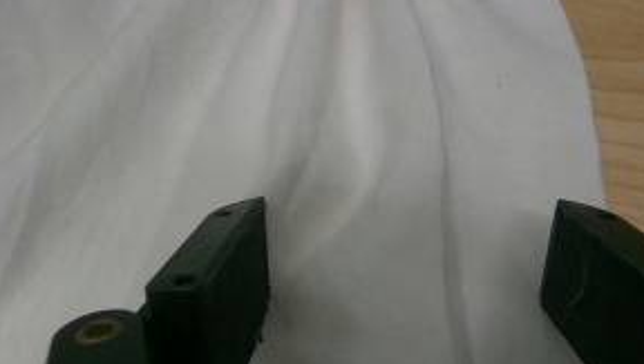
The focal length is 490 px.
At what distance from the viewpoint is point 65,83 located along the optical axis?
14.7 cm

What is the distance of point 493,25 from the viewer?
14.8 centimetres

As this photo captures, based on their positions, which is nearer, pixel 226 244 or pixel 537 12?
pixel 226 244

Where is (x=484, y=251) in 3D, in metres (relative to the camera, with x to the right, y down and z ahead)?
(0.033, 0.014, 0.097)

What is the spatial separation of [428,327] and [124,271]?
0.064 m

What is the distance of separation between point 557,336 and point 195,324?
0.219 feet

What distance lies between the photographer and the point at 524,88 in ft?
0.421

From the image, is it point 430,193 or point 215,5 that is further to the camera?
point 215,5

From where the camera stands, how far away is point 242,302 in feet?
0.273

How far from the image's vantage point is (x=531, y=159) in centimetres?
11.1

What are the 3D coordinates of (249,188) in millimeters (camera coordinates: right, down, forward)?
(-16, 2, 113)

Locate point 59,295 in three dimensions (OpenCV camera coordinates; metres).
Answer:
(-0.053, 0.023, 0.101)

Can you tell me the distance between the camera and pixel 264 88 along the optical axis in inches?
5.34

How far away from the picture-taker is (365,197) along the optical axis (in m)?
0.108

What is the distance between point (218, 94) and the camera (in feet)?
0.451

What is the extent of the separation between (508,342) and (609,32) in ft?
0.378

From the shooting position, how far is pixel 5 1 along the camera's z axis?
0.582 ft

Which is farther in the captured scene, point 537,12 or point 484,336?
point 537,12

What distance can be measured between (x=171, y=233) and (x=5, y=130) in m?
0.063

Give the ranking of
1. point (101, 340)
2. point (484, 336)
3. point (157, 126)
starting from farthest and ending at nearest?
point (157, 126)
point (484, 336)
point (101, 340)

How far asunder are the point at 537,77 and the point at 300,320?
9.2cm

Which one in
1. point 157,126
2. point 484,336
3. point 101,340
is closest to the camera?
point 101,340
